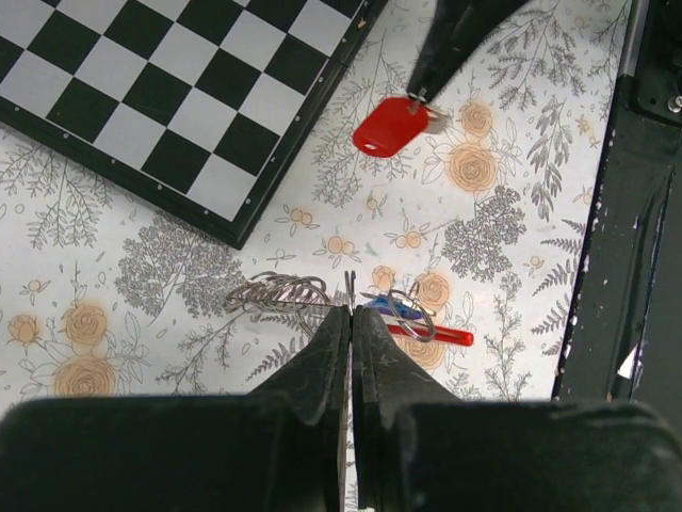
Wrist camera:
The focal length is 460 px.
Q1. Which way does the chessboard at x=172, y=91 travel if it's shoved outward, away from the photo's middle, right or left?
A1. left

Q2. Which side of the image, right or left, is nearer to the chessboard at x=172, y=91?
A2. left

